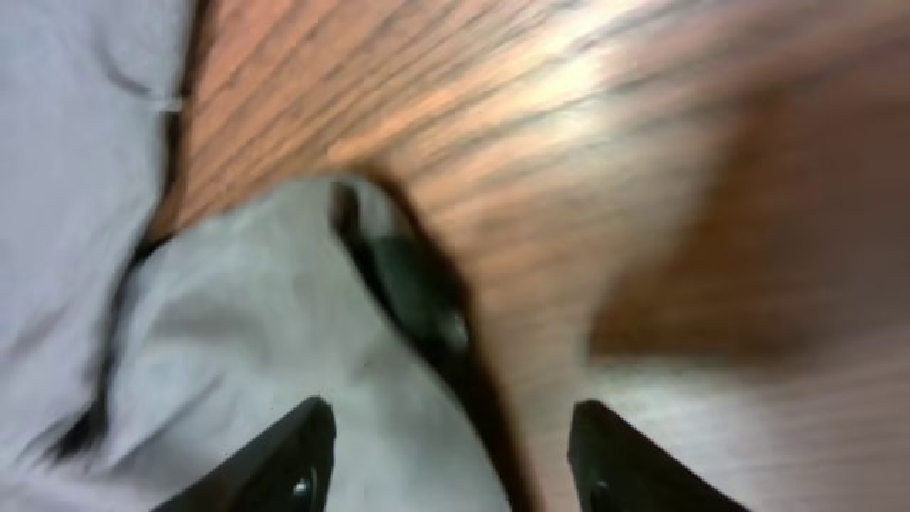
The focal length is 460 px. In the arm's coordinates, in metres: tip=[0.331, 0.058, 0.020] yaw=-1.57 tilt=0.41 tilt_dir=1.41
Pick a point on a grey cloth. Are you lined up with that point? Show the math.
Grey cloth: at (243, 327)
Going straight down, the gripper lands at: (497, 348)
Error right in the picture ≈ -0.083 m
Error up in the picture ≈ -0.009 m, ignoring height (the point only appears above the landing spot because of the viewpoint)
Picture right, in the arm's axes = (cos(yaw), sin(yaw)) = (cos(-1.57), sin(-1.57)) = (0.001, -1.000)
Picture up, in the arm's axes = (-sin(yaw), cos(yaw)) = (1.000, 0.001)
Move = error right × picture right + error up × picture up = -0.083 × (0.001, -1.000) + (-0.009) × (1.000, 0.001) = (-0.009, 0.083) m
Goal = tip + move = (0.331, 0.058) + (-0.009, 0.083) = (0.322, 0.141) m
Length of the move = √((-0.009)² + 0.083²) = 0.083 m
Lined up (within 0.02 m)? 0.083 ≥ 0.02, so no
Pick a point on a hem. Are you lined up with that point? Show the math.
Hem: at (410, 292)
Going straight down, the gripper lands at: (497, 348)
Error right in the picture ≈ -0.022 m
Error up in the picture ≈ 0.014 m
Picture right, in the arm's axes = (cos(yaw), sin(yaw)) = (cos(-1.57), sin(-1.57)) = (0.001, -1.000)
Picture up, in the arm's axes = (-sin(yaw), cos(yaw)) = (1.000, 0.001)
Move = error right × picture right + error up × picture up = -0.022 × (0.001, -1.000) + 0.014 × (1.000, 0.001) = (0.014, 0.022) m
Goal = tip + move = (0.331, 0.058) + (0.014, 0.022) = (0.345, 0.080) m
Length of the move = √(0.014² + 0.022²) = 0.026 m
Lined up (within 0.02 m)? 0.026 ≥ 0.02, so no
